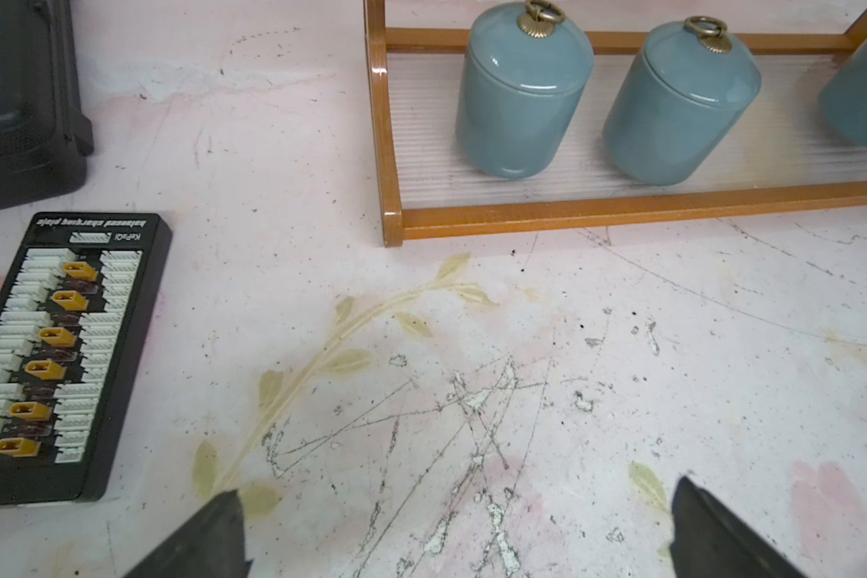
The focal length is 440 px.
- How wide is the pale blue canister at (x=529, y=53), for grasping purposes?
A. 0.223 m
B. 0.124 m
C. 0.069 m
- C
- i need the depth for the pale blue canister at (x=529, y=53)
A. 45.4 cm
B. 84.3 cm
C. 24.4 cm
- C
